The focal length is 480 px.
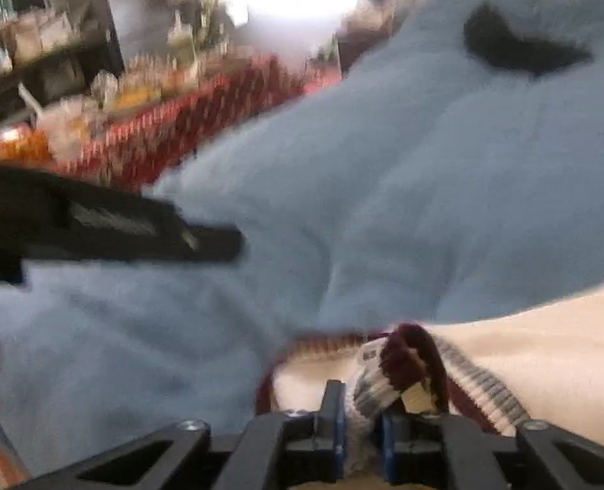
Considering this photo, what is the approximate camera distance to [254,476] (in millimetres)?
67

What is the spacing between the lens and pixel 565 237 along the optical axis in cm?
40.9

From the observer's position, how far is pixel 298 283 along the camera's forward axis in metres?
0.410

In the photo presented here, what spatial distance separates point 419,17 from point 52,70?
6.779ft

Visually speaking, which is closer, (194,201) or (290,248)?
(290,248)

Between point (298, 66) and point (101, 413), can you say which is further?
point (298, 66)

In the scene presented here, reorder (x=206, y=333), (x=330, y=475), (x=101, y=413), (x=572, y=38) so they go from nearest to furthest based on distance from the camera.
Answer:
1. (x=330, y=475)
2. (x=101, y=413)
3. (x=206, y=333)
4. (x=572, y=38)

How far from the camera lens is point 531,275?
0.389m

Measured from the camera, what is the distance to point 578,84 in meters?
0.772

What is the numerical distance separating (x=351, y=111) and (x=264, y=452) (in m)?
0.747

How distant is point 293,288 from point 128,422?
179 mm

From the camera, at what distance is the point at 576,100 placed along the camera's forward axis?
700 mm

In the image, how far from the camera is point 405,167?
1.941 feet

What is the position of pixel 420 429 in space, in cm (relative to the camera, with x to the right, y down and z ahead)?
(2.4, 3.8, 9.1)

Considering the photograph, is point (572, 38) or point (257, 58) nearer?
point (572, 38)

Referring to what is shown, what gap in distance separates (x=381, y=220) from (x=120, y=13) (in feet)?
8.718

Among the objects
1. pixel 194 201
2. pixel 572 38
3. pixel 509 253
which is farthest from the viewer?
pixel 572 38

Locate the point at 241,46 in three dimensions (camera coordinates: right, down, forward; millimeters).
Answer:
(-380, -1156, 2609)

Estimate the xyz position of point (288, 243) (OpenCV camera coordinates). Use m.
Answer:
(-0.013, -0.002, 0.466)

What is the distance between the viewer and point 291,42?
7.886 feet

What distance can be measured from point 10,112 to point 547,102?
8.653 feet

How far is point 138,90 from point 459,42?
3.341 ft

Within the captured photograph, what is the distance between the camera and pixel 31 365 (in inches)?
12.87
